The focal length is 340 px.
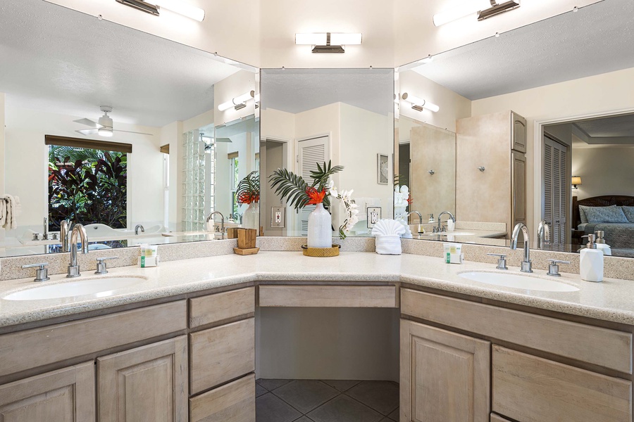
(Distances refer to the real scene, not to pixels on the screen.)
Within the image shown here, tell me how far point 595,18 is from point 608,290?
3.96 ft

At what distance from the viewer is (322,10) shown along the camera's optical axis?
223 centimetres

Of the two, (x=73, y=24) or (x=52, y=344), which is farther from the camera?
(x=73, y=24)

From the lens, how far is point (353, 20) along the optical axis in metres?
2.24

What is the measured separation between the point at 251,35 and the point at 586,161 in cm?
201

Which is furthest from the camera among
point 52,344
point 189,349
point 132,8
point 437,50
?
point 437,50

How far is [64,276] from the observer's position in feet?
4.79

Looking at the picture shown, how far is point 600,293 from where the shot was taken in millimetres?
1213

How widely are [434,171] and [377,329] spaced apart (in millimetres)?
1086

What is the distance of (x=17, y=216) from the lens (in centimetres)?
144

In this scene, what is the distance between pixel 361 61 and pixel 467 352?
71.5 inches

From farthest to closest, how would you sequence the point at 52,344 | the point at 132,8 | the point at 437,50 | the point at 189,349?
1. the point at 437,50
2. the point at 132,8
3. the point at 189,349
4. the point at 52,344

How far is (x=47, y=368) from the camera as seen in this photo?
41.8 inches

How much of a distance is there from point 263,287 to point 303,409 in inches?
33.6

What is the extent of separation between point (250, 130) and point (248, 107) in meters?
0.15

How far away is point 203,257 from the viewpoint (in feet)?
6.55

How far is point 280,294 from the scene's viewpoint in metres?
1.61

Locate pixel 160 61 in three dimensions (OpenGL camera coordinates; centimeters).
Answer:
(-85, 82, -187)

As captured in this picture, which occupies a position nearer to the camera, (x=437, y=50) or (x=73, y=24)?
(x=73, y=24)

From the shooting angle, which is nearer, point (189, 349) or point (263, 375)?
point (189, 349)

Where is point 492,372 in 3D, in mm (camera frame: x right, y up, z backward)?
(656, -605, -1283)

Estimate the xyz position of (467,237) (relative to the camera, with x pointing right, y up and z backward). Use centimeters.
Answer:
(85, -15, -194)

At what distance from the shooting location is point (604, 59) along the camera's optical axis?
4.91ft
